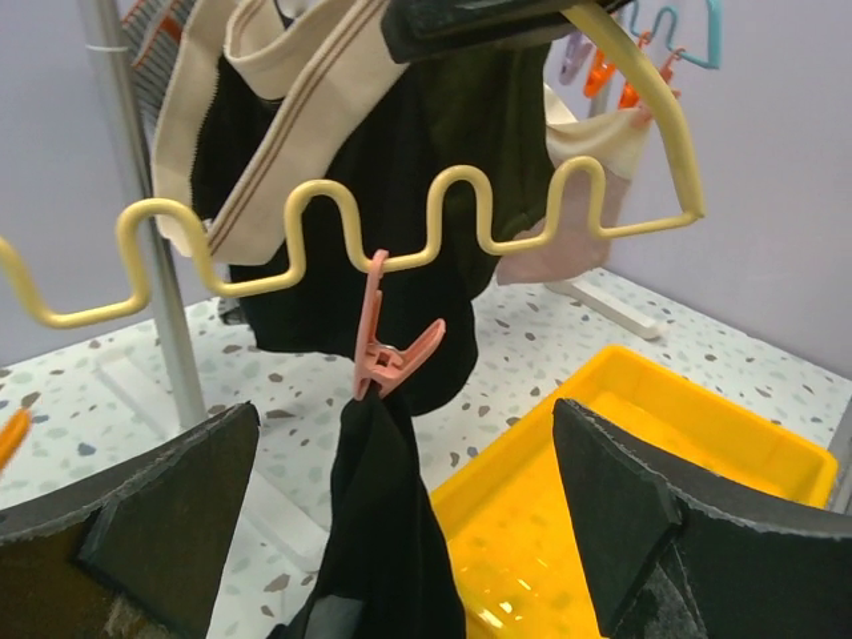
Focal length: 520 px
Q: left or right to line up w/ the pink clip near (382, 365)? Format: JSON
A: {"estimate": "left"}
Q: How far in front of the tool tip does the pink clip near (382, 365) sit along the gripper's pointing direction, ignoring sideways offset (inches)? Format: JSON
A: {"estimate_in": 1.6}
